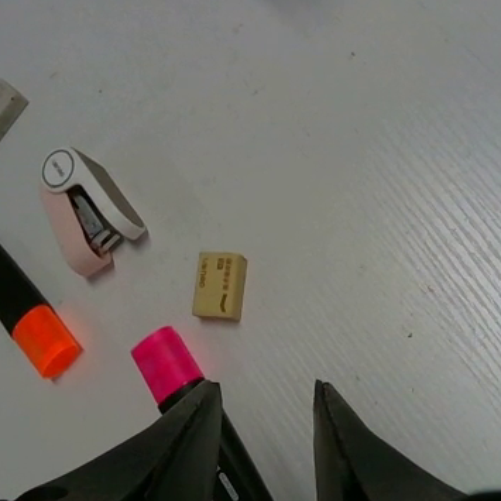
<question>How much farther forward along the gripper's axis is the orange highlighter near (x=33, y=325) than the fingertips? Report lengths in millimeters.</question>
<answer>about 109 mm</answer>
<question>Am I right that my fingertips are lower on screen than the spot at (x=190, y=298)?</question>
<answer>yes</answer>
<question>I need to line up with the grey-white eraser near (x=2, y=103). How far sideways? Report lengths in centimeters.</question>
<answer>left by 17.2 cm</answer>
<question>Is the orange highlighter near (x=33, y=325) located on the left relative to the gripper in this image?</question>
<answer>yes</answer>
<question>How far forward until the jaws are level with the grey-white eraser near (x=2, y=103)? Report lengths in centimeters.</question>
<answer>about 23.9 cm</answer>
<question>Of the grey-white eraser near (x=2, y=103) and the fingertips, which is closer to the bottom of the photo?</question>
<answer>the fingertips</answer>
